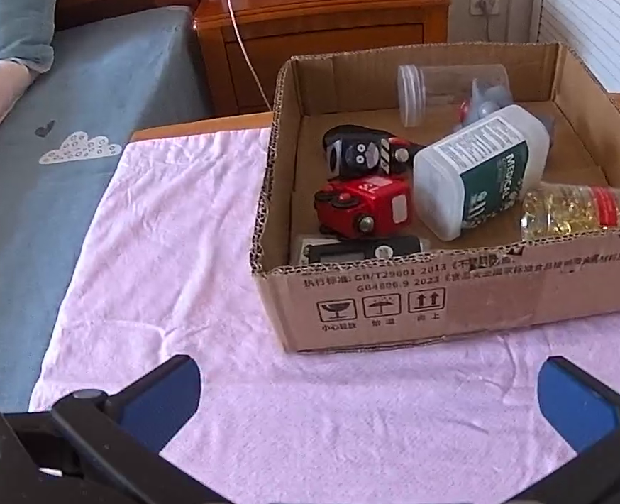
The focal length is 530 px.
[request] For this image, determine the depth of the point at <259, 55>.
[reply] 937 mm
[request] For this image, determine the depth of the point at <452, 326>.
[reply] 297 mm
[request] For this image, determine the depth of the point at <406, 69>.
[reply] 409 mm
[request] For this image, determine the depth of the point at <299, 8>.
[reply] 876 mm
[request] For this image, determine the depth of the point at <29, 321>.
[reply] 476 mm
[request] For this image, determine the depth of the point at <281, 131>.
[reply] 370 mm
